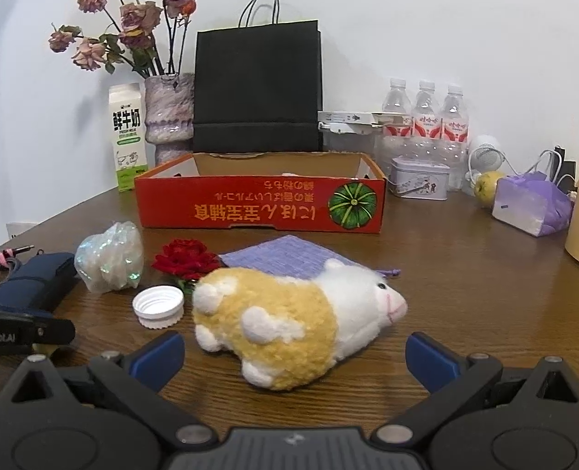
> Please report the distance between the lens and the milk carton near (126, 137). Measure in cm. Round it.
65 centimeters.
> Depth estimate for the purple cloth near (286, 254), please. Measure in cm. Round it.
35 centimeters.
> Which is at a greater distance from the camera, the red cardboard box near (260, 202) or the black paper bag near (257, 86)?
The black paper bag.
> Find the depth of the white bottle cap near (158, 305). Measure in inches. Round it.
10 inches.
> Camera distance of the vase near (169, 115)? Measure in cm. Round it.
65 centimeters.
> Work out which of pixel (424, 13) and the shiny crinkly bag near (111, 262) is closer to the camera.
The shiny crinkly bag near (111, 262).
